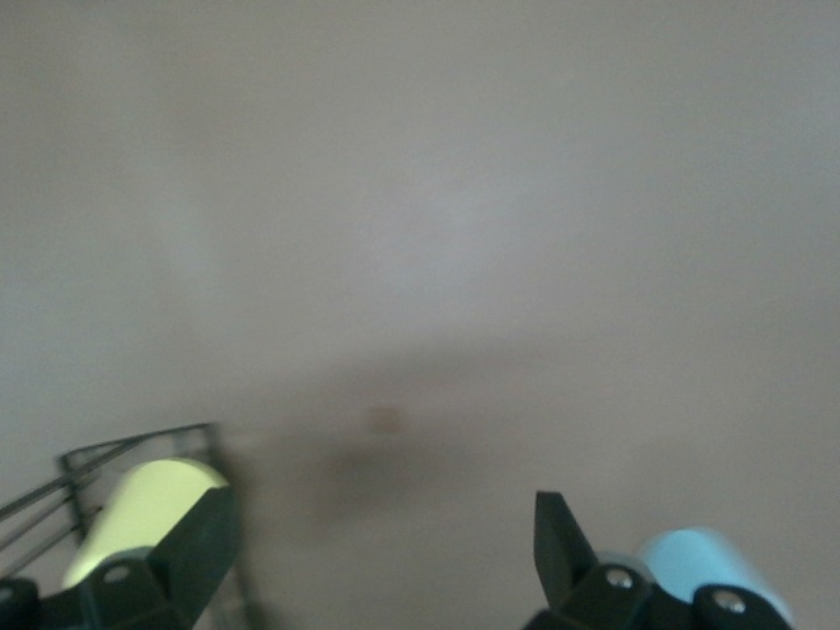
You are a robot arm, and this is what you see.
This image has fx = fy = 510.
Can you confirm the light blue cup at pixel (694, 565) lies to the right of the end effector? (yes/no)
yes
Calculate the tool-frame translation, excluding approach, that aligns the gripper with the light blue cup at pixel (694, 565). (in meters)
0.228 meters right; 0.163 meters down
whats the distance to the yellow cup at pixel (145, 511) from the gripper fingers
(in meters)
0.227 meters
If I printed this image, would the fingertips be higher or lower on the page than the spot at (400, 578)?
higher
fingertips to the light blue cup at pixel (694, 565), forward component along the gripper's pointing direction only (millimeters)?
215 millimeters
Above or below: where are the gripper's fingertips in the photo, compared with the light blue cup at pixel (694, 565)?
above
